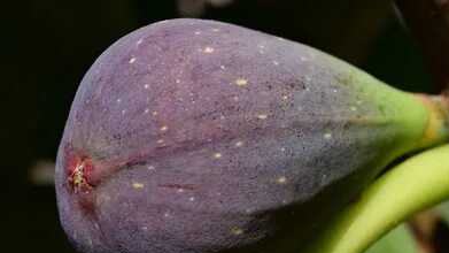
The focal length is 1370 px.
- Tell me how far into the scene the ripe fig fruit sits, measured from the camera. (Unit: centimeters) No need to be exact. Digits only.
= 21
